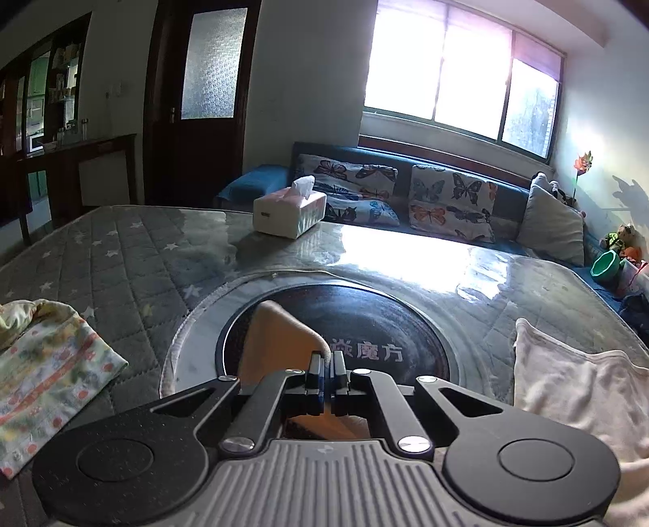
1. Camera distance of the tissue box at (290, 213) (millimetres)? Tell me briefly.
Roughly 457 millimetres.
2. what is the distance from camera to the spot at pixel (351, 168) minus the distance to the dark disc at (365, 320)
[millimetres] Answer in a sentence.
The spot at pixel (351, 168) is farther by 1357 millimetres.
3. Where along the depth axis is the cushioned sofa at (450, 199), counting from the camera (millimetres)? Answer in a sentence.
The cushioned sofa at (450, 199) sits about 1699 millimetres away.
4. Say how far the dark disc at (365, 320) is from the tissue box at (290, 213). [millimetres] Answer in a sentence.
The distance is about 222 millimetres.
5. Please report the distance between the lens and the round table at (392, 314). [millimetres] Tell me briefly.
Approximately 340 millimetres.
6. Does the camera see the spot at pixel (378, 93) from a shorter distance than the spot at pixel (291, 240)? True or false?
False
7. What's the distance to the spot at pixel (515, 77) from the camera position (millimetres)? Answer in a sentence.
It's roughly 1934 millimetres from the lens.
